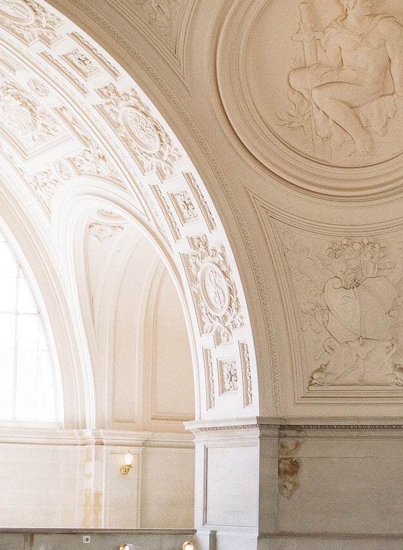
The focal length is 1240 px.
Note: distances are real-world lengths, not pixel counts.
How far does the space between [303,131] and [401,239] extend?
212 centimetres

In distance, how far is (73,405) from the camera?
24379 mm

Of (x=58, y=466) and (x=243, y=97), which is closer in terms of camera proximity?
(x=243, y=97)

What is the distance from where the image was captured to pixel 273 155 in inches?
711

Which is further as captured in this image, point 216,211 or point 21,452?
point 21,452

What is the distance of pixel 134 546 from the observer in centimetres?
1871

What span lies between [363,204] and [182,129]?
2.86m

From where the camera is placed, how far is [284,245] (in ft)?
59.4

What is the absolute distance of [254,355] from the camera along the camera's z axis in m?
18.0

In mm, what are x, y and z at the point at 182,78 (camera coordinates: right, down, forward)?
(-269, -2818, 17715)

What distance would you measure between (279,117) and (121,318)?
7.54 m

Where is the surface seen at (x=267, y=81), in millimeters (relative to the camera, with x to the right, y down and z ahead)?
(963, -2819, 18050)

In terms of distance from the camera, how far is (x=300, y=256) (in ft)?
59.4

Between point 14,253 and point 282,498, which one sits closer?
point 282,498

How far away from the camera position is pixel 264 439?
58.3 ft

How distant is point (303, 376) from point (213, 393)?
5.77 ft

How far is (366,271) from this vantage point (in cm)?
1791

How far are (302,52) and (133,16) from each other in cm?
250

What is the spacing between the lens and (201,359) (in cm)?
1940

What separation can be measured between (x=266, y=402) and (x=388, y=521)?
2404 millimetres

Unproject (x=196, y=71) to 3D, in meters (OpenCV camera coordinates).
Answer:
(-0.07, -2.93, 17.77)
